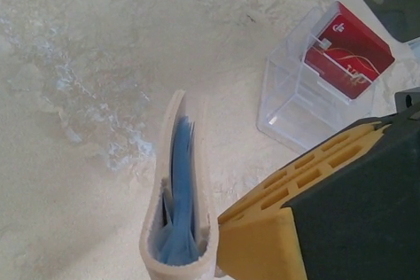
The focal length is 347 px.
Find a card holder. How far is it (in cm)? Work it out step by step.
Position in the image: (203, 196)
Endpoints: (148, 208), (213, 213)
Apparent size = √((213 − 148)² + (213 − 208)²) = 65 px
Real size ≈ 1.4 cm
Distance from the camera = focal length × real size ÷ apparent size = 347 × 1.4 ÷ 65 = 7.5 cm
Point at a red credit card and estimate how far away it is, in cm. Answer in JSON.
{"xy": [348, 52], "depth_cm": 34.0}
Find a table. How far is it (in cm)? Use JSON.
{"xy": [22, 151], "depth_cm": 21.8}
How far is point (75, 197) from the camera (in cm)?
22.7
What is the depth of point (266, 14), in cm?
39.7
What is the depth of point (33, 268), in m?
0.203
